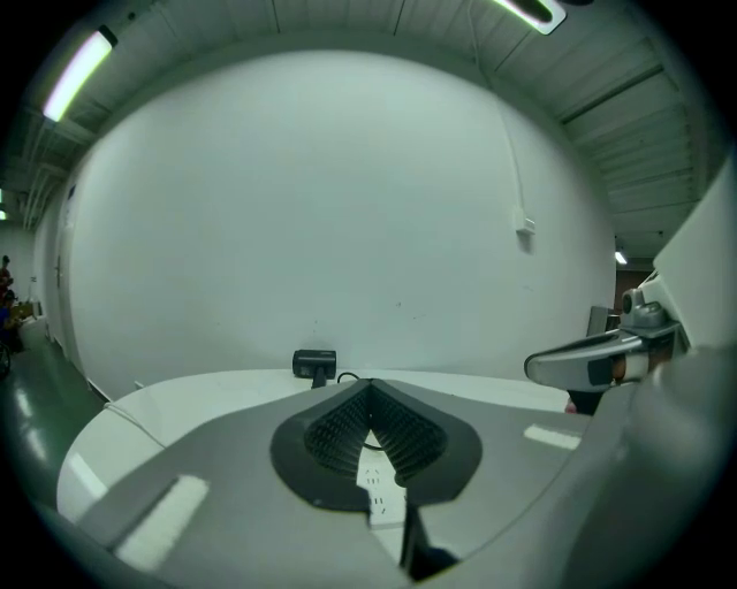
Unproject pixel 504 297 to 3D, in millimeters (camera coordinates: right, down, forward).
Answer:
(517, 14, 558)

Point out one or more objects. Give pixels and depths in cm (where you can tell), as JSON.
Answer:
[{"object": "strip", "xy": [381, 488]}, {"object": "dryer", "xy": [313, 365], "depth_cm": 42.1}]

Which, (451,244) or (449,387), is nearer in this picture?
(449,387)

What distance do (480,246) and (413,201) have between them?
0.916ft

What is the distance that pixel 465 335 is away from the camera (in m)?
0.547

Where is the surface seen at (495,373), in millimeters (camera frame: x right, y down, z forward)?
(524, 329, 582)

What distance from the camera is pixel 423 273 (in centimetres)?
51.3

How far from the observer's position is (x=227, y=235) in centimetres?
43.3

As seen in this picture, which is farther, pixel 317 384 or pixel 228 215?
pixel 228 215

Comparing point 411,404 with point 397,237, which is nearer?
point 411,404

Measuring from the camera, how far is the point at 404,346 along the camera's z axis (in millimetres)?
524

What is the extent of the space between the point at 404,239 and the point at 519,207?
0.558 metres

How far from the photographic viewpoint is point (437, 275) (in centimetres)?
51.8

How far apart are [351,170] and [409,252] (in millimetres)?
308

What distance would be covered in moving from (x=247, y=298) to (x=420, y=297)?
0.528 metres

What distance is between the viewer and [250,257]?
449 millimetres

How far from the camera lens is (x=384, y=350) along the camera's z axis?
517mm

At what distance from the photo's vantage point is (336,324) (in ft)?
1.624
